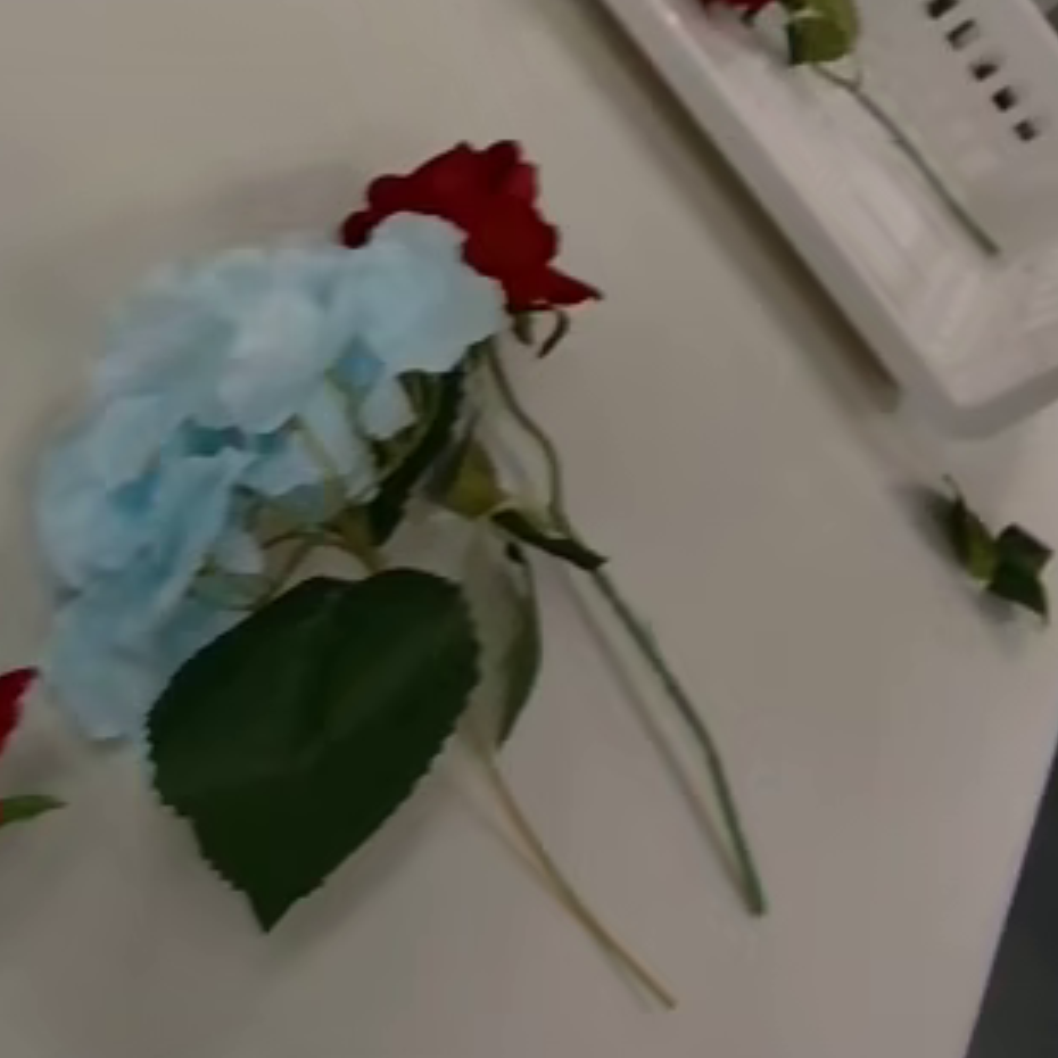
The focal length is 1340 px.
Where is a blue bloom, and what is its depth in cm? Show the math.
Position in the image: (291, 383)
Endpoints: (62, 591), (424, 219)
Apparent span = sqrt((424 - 62)^2 + (591 - 219)^2) = 519 px
Real span ≈ 15.2 cm
Distance from the camera = focal length * real span / apparent span = 1340 * 15.2 / 519 = 39.2 cm
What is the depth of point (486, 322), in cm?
39.0
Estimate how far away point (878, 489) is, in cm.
68.4
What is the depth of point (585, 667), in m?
0.498
